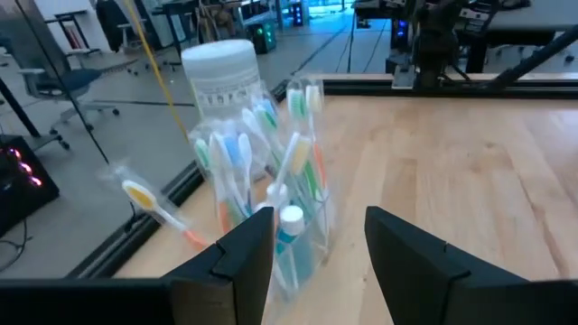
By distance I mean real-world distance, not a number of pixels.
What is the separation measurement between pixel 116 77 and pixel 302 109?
18.201ft

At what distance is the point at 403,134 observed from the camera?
0.566m

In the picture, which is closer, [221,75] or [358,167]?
[221,75]

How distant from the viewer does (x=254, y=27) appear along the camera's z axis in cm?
476.9

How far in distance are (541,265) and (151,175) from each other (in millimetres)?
2334

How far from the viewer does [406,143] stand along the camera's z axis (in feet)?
1.770

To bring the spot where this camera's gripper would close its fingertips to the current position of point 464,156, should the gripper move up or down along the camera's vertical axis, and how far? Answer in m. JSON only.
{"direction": "up", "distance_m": 0.034}

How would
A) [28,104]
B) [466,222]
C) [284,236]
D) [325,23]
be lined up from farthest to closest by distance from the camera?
[325,23]
[28,104]
[466,222]
[284,236]

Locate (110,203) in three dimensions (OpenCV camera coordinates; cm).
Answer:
(-123.4, 26.1, 198.4)

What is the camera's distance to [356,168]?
0.494 m

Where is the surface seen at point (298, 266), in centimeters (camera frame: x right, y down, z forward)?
(0.8, 10.8, 31.2)

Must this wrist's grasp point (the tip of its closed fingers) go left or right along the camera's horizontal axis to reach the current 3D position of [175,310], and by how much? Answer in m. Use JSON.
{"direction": "left", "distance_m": 0.025}

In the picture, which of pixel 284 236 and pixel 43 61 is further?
pixel 43 61

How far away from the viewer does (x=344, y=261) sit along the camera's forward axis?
1.121 feet

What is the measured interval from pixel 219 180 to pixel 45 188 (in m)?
2.476

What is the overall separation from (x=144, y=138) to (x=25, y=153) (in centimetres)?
92.9

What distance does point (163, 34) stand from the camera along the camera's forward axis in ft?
15.142

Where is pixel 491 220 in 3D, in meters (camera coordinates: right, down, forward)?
(0.251, 0.069, 0.363)

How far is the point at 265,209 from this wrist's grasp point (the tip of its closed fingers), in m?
0.020

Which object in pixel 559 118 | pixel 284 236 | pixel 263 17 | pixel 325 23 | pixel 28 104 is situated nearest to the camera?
pixel 284 236

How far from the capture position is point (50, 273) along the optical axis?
4.978 ft

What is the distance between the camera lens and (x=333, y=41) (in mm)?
4940

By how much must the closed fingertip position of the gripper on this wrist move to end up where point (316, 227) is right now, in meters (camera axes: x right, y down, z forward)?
(0.017, 0.048, 0.204)

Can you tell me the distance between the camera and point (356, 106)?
699mm

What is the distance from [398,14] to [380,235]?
0.534 meters

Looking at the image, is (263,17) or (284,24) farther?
(284,24)

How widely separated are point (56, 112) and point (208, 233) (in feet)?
12.764
